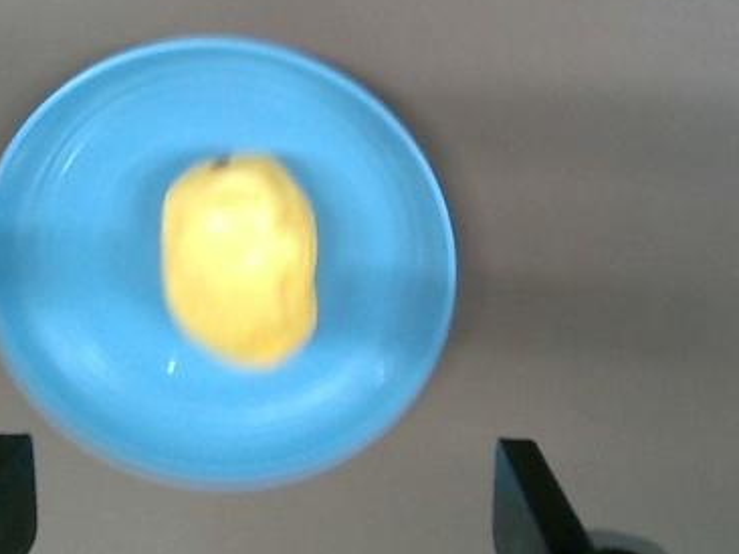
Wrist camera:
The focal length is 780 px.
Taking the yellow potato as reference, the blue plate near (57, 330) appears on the left side in the photo.
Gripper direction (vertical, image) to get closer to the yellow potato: up.
